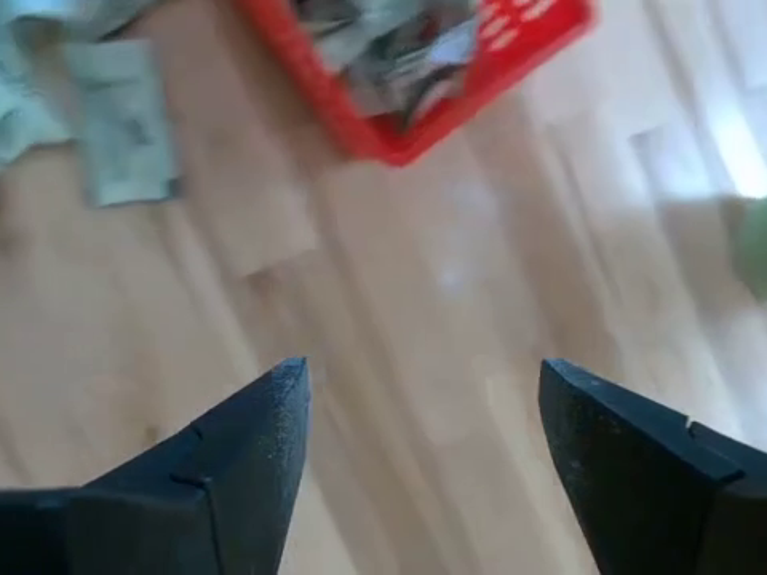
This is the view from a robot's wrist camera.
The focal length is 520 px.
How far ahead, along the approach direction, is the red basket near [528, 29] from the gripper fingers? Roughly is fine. 15 centimetres.
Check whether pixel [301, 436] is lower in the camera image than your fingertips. Yes.
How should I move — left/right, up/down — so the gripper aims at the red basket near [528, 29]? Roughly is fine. 5 centimetres to the right; 8 centimetres up.
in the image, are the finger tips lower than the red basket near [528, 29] Yes.
